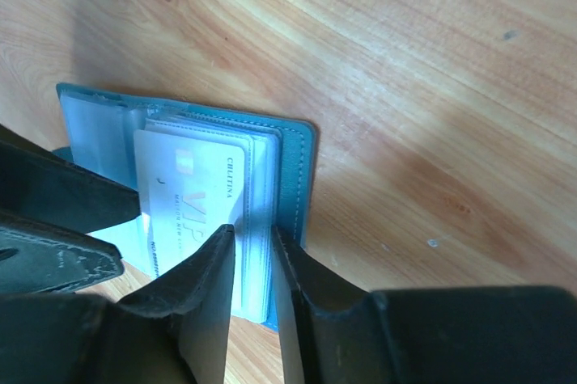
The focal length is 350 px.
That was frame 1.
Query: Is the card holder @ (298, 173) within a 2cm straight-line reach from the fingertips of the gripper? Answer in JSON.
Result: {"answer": false}
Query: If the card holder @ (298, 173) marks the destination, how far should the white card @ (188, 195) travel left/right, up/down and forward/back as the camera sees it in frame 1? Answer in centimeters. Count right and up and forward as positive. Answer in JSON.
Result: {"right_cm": 4.8, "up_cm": 0.9, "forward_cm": -2.5}
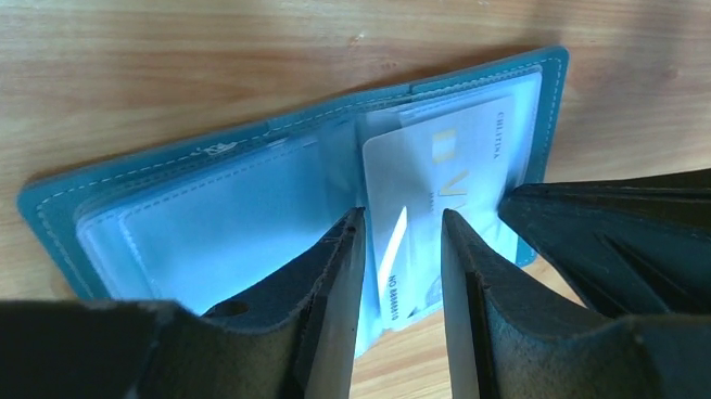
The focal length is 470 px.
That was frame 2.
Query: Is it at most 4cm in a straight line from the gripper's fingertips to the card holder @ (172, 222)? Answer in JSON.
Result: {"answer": false}
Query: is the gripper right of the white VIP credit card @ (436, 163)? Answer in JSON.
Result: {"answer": false}
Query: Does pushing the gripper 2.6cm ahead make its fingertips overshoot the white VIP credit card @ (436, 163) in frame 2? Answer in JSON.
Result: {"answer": true}
